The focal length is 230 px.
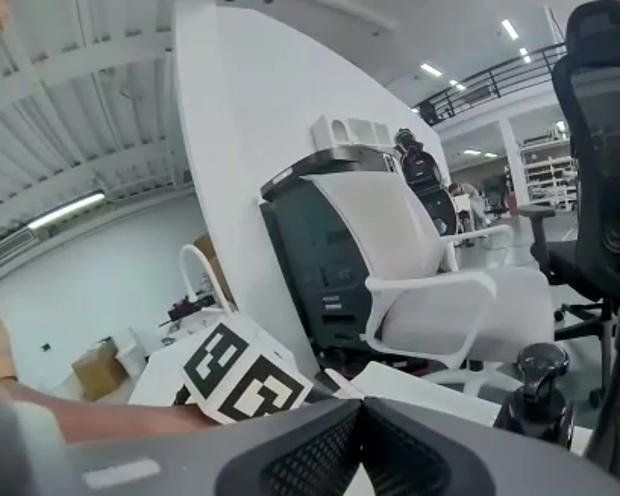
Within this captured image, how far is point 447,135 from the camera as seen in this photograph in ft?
14.602

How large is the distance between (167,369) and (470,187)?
4.062 metres

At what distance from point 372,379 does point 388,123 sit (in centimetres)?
337.9

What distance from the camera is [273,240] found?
3.864ft

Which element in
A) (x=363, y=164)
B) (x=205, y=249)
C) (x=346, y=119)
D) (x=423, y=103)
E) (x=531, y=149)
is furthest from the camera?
(x=423, y=103)

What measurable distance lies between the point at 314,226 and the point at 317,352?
27.28 inches

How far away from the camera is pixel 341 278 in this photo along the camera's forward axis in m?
0.913

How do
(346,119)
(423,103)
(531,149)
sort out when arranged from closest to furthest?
(346,119)
(531,149)
(423,103)

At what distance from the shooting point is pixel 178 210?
4004 mm

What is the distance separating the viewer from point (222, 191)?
3.531 feet

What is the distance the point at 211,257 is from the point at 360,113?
2386mm

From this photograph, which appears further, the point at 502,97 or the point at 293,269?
the point at 502,97

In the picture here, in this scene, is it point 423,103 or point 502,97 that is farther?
point 423,103

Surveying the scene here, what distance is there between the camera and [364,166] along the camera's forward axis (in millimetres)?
855

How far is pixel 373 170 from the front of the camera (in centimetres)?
87.5

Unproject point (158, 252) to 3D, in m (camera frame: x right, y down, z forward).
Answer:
(-2.647, 0.011, 3.811)

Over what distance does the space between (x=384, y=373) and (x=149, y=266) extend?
4.473 m

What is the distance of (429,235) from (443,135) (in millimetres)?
5281

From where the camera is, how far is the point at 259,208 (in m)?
1.151

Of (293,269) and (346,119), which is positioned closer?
(293,269)

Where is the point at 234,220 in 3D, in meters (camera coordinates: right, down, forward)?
(-0.355, -0.131, 1.091)

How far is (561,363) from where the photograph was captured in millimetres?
76

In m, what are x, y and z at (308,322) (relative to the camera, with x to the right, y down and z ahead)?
(-0.016, 0.386, 1.160)
